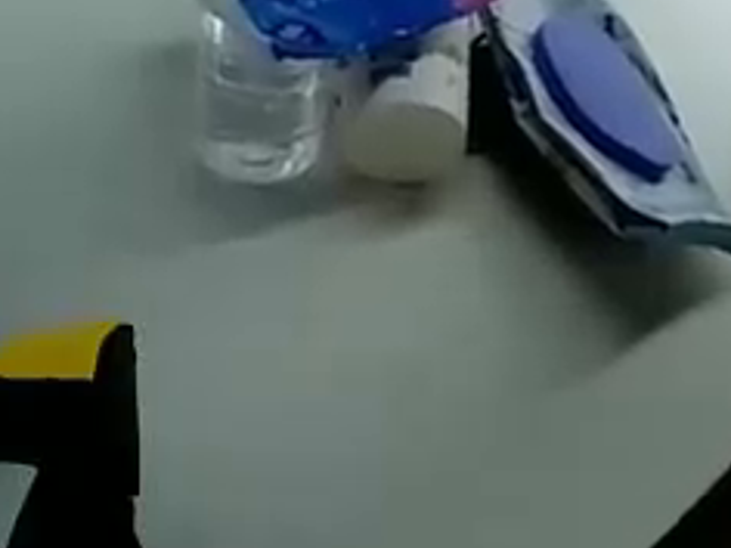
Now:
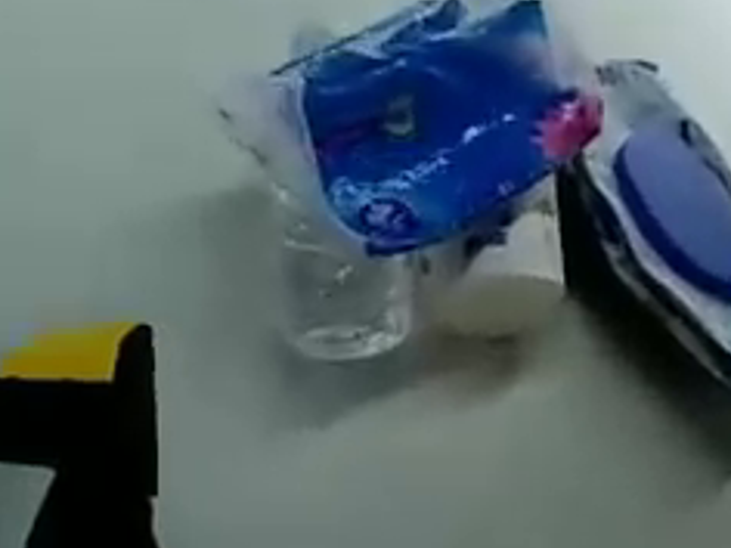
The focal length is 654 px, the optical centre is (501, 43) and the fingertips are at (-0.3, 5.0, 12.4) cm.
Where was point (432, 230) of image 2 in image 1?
[336, 48]
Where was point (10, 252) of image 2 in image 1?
out of view
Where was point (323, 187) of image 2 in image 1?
[242, 0]
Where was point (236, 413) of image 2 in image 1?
[156, 225]
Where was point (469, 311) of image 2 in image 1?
[377, 148]
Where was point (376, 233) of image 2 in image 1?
[283, 41]
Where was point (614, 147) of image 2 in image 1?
[534, 23]
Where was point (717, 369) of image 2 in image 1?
[612, 221]
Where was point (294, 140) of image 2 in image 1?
out of view
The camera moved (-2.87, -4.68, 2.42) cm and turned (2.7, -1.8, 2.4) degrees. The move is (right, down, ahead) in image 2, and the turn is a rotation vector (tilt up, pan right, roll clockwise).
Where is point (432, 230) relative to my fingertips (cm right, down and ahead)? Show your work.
Match in image 1: (336, 48)
Lens distortion: small
Corrected for the turn = (336, 48) rotated by (-2.7, 1.8, -2.4) degrees = (358, 85)
Disparity in y = 85 - 230 = -145 px
Pixels from centre = 85 - 43 = 42 px
Depth = (focal length × move down - pixels from centre × move ahead) / disparity = (654 × (-4.68) - 42 × 2.42) / (-145) = (-3060.72 - 101.64) / (-145) = -3162.36 / (-145) = 21.8 cm
Right of the camera ≈ -2.4 cm
Down from the camera ≈ 6.5 cm
From the fingertips = (right, down, depth) - fingertips = (-2.4, 6.5, 21.8) - (-0.3, 5.0, 12.4) = (-2.1, 1.5, 9.4) cm
Would closing now pinch that exact spot? no
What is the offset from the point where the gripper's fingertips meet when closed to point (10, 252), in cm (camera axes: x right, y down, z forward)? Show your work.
Match in image 1: out of view, so can't triangulate
Depth by eye ≈ 19.5 cm
Right of the camera ≈ -19.4 cm
Down from the camera ≈ 8.3 cm
From the fingertips = (right, down, depth) - fingertips = (-19.4, 8.3, 19.5) - (-0.3, 5.0, 12.4) = (-19.1, 3.3, 7.1) cm
Would closing now pinch that exact spot? no
